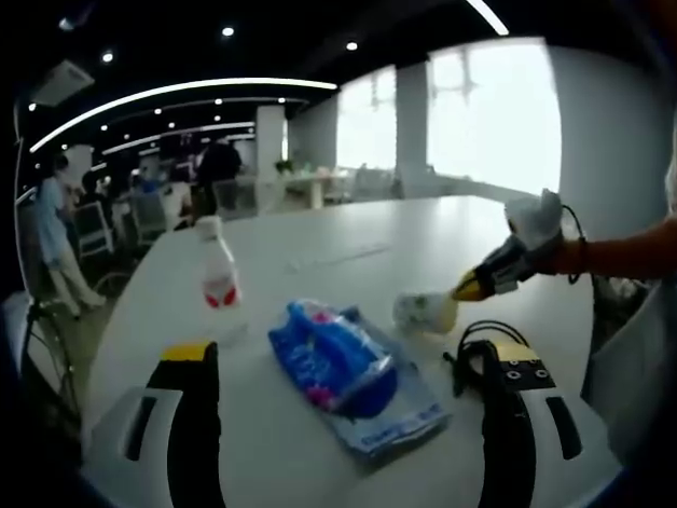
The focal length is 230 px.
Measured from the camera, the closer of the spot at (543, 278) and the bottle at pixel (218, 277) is the bottle at pixel (218, 277).
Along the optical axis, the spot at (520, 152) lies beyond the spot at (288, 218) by 59 cm.
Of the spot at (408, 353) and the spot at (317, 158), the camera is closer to the spot at (408, 353).
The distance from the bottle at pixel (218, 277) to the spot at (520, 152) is 252 cm.
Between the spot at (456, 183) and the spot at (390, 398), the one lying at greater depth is the spot at (456, 183).
